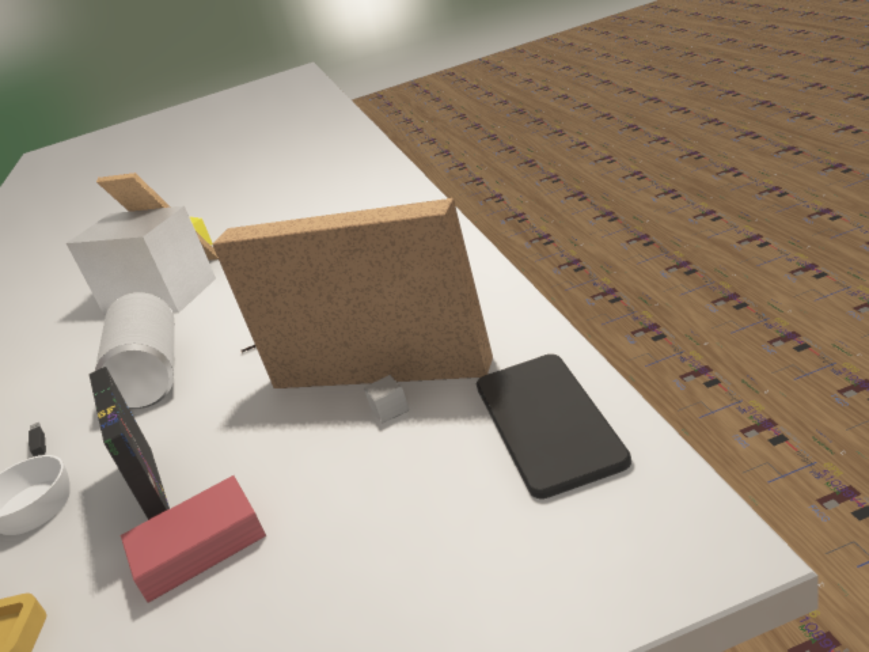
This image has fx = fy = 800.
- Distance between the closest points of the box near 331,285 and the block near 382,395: 2.1 cm
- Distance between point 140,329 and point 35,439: 13.0 cm
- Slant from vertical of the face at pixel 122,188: 27°
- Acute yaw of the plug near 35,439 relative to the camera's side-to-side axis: 63°
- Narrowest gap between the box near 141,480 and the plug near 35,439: 10.0 cm
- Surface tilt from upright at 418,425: 90°
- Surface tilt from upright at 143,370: 0°
